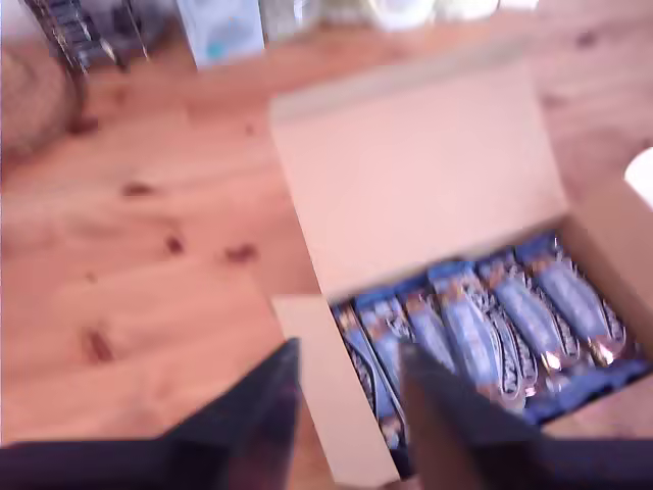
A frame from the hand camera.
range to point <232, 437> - 3.2 in
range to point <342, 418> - 12.1 in
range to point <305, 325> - 13.3 in
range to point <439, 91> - 15.3 in
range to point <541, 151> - 15.8 in
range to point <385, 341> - 14.6 in
